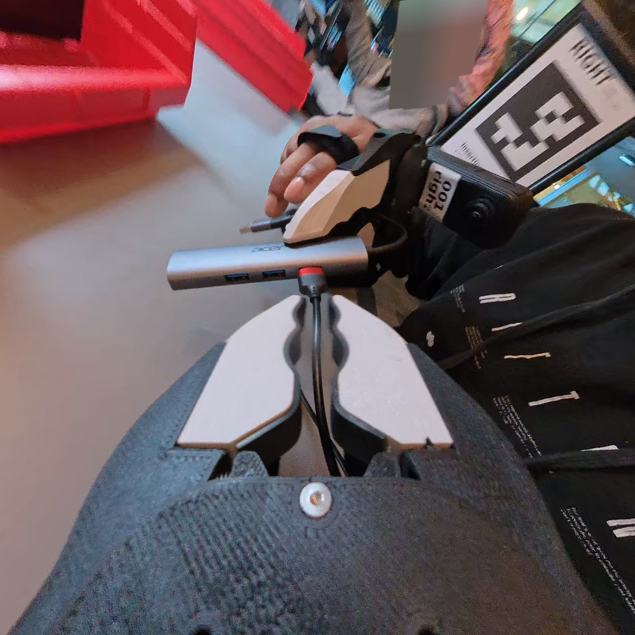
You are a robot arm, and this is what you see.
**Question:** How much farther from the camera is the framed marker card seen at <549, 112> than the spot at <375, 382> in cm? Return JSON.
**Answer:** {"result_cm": 44.8}

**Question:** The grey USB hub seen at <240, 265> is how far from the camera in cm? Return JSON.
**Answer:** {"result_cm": 14.4}

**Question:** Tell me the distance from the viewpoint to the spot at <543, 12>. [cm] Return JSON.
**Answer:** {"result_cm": 386.5}

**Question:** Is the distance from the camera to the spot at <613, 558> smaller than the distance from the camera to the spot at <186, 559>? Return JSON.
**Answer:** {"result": false}

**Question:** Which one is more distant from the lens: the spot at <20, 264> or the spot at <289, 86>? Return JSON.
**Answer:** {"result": "spot at <289, 86>"}

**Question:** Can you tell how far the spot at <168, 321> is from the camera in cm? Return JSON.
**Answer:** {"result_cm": 19.9}

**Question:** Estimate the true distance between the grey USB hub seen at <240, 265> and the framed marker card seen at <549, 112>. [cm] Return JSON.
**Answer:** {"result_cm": 73.5}

